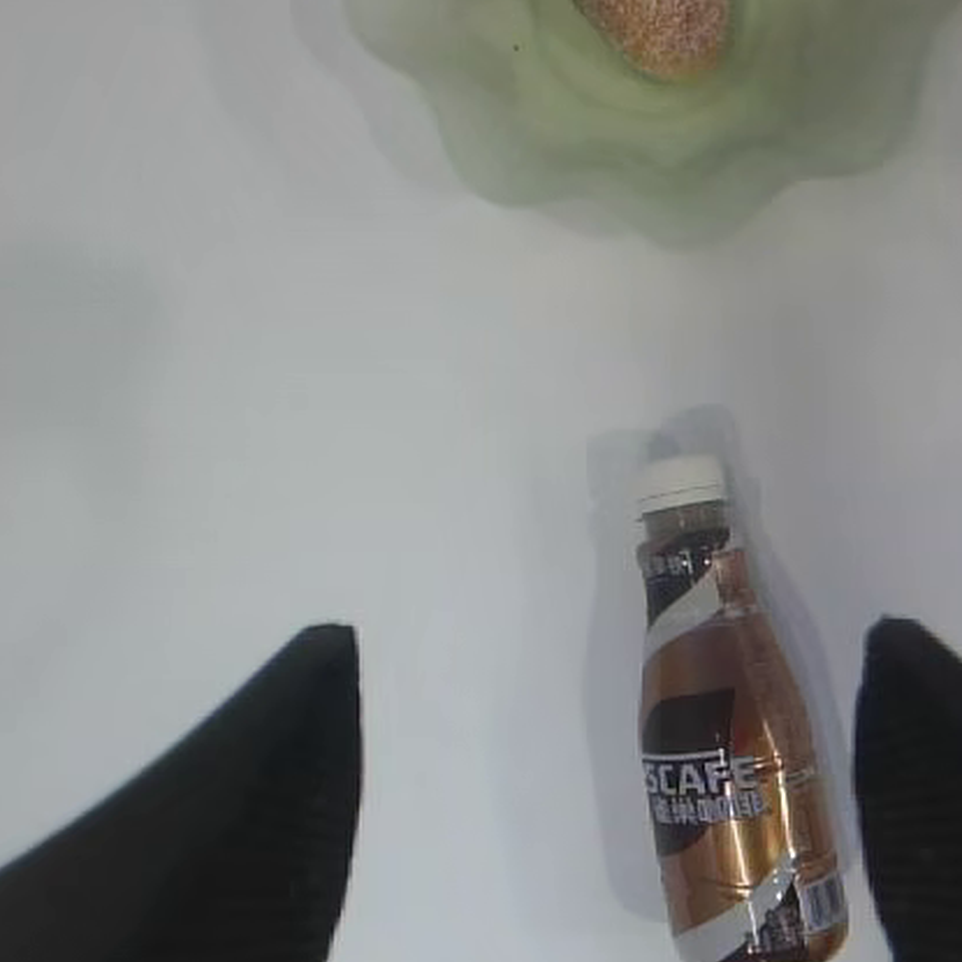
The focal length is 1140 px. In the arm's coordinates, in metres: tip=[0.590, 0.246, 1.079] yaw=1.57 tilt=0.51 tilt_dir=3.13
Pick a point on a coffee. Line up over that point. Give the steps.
Coffee: pixel (740, 810)
Going straight down, the gripper lands at: (589, 607)
Error right in the image ≈ 0.047 m
Error up in the image ≈ -0.060 m
Image right, in the arm's axes = (cos(yaw), sin(yaw)) = (cos(1.57), sin(1.57)) = (0.001, 1.000)
Image up, in the arm's axes = (-sin(yaw), cos(yaw)) = (-1.000, 0.001)
Move = error right · image right + error up · image up = 0.047 · (0.001, 1.000) + (-0.060) · (-1.000, 0.001) = (0.060, 0.047) m
Goal = tip + move = (0.590, 0.246) + (0.060, 0.047) = (0.650, 0.293) m
Length of the move = √(0.060² + 0.047²) = 0.076 m
Lined up already (within 0.02 m)? 0.076 ≥ 0.02, so no
